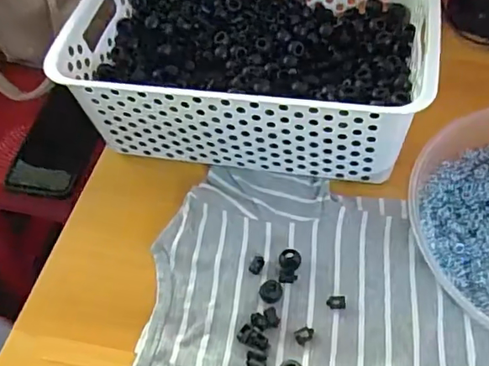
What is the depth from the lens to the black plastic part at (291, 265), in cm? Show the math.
Opposite edges: (289, 248), (289, 283)
Actual span parallel to the image plane ≈ 2.8 cm
Span in pixels = 283 − 248 = 35 px
Focal length ≈ 520 px
Distance from the camera = focal length × actual span / span in pixels = 520 × 2.8 / 35 = 41.6 cm
